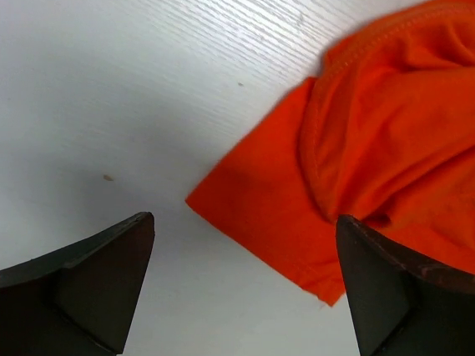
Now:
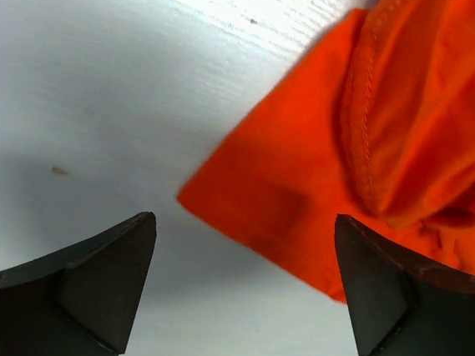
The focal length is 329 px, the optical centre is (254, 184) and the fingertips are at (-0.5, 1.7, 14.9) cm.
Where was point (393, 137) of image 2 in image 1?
[332, 163]
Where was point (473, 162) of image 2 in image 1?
[387, 181]
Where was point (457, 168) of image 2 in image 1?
[376, 185]
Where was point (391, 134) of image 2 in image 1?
[330, 161]
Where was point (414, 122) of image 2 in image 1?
[343, 153]
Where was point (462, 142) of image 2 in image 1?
[379, 167]
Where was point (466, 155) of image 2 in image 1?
[381, 176]
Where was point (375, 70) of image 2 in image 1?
[319, 117]
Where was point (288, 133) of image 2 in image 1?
[265, 157]
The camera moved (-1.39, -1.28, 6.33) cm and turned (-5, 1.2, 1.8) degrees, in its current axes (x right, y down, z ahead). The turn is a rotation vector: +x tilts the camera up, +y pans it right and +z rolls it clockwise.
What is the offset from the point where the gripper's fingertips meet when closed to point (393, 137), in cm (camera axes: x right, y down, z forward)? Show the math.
Same point in image 1: (332, 163)
Lens distortion: small
With the camera's turn undone = (332, 163) rotated by (5, -1.2, -1.8) degrees = (324, 132)
Parallax in x = 324 - 393 = -69 px
Pixels from centre = 324 - 254 = 70 px
Depth = (focal length · move right - pixels from centre · move ahead) / parallax = (329 · (-1.39) - 70 · 6.33) / (-69) = (-457.31 - 443.1) / (-69) = -900.41 / (-69) = 13.0 cm
Right of the camera = (x - centre x) · depth / focal length = (393 - 254) · 13.0 / 329 = 5.5 cm
Down from the camera = (y - centre y) · depth / focal length = (137 - 184) · 13.0 / 329 = -1.9 cm
Offset = (right, down, depth) - fingertips = (5.5, -1.9, 13.0) - (-0.5, 1.7, 14.9) = (6.0, -3.6, -1.9) cm
If I closed now, would that point be between the fingertips? no
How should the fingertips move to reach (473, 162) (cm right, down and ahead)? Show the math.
Same point in image 1: (387, 181)
Lens distortion: small
With the camera's turn undone = (387, 181) rotated by (5, -1.2, -1.8) degrees = (379, 148)
Parallax in x = 379 - 473 = -94 px
Pixels from centre = 379 - 254 = 125 px
Depth = (focal length · move right - pixels from centre · move ahead) / parallax = (329 · (-1.39) - 125 · 6.33) / (-94) = (-457.31 - 791.25) / (-94) = -1248.56 / (-94) = 13.3 cm
Right of the camera = (x - centre x) · depth / focal length = (473 - 254) · 13.3 / 329 = 8.9 cm
Down from the camera = (y - centre y) · depth / focal length = (162 - 184) · 13.3 / 329 = -0.9 cm
Offset = (right, down, depth) - fingertips = (8.9, -0.9, 13.3) - (-0.5, 1.7, 14.9) = (9.4, -2.6, -1.6) cm
If I closed now, would that point be between the fingertips? no
